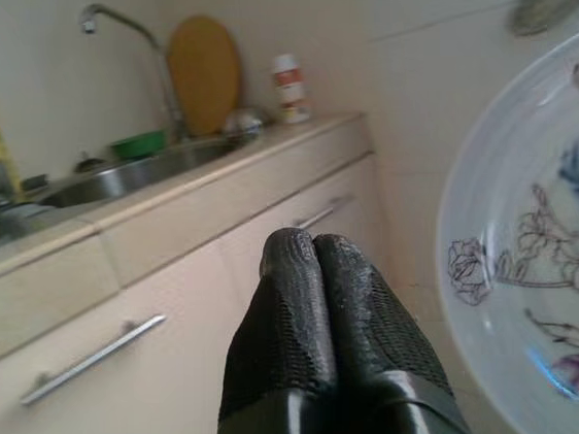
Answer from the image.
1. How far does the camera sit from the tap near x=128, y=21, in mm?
The tap near x=128, y=21 sits about 917 millimetres away.
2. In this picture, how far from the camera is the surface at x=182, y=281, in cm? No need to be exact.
52 centimetres, roughly.
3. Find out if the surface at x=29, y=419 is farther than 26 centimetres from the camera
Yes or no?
yes
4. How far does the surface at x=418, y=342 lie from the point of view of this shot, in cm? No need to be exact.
It's 6 centimetres away.
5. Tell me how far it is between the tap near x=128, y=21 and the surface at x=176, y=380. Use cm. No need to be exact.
79 centimetres or so.
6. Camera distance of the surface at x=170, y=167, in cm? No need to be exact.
It's 92 centimetres away.
